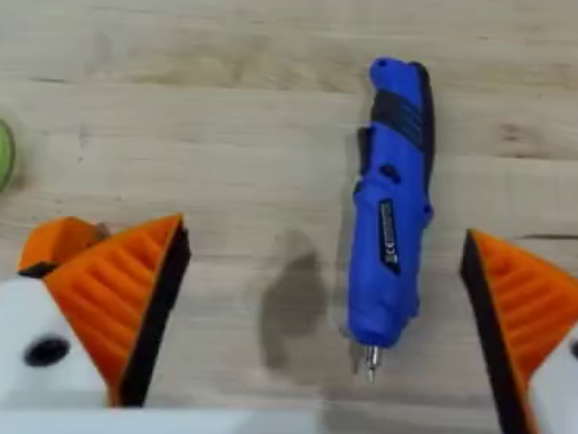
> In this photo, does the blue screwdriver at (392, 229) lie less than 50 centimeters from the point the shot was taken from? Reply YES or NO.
YES
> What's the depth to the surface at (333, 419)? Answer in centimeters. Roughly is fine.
It's about 40 centimeters away.
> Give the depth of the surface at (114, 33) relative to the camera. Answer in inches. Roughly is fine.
The camera is 18 inches from the surface at (114, 33).
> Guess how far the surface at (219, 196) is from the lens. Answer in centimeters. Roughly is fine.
It's roughly 43 centimeters from the lens.
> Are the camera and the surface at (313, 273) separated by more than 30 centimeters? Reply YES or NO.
YES
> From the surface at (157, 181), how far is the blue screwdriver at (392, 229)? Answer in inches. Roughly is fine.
Straight line: 7 inches.
